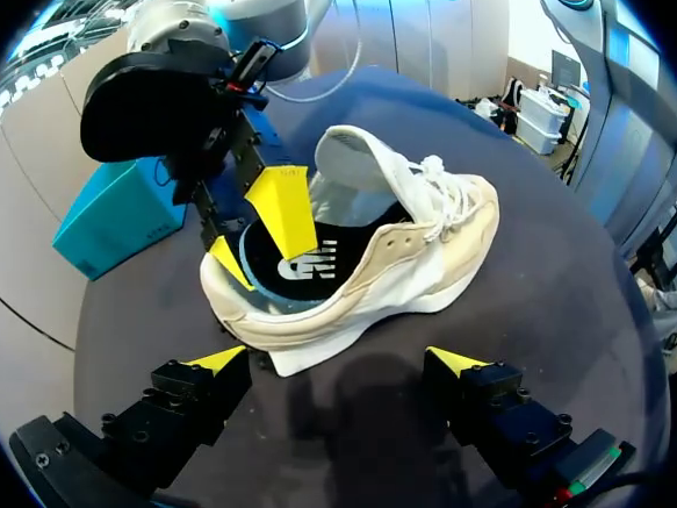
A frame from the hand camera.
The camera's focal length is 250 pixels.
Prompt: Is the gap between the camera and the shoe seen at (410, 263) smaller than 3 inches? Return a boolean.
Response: false

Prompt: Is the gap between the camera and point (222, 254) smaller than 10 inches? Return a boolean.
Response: true

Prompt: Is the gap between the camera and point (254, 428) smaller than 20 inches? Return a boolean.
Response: true

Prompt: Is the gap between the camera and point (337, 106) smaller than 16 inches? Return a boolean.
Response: false

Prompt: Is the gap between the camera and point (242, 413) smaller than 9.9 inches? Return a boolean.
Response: true

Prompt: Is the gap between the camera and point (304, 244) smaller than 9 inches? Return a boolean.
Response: true

